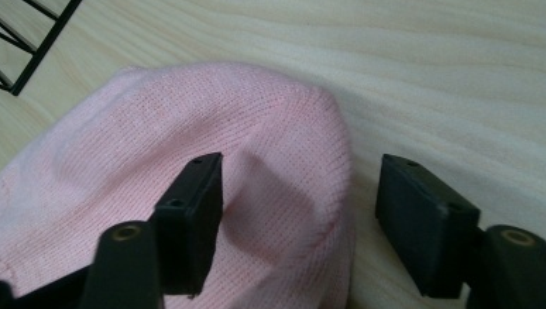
Question: How far away from the viewer does the point at column 402, row 38 sit?
Answer: Roughly 13.0 cm

Question: How far away does the hat at column 184, row 146 sit from the point where this was shot?
Answer: Roughly 9.9 cm

Question: At what distance from the camera does the point at column 96, row 177 appear?
Answer: Roughly 12.5 cm

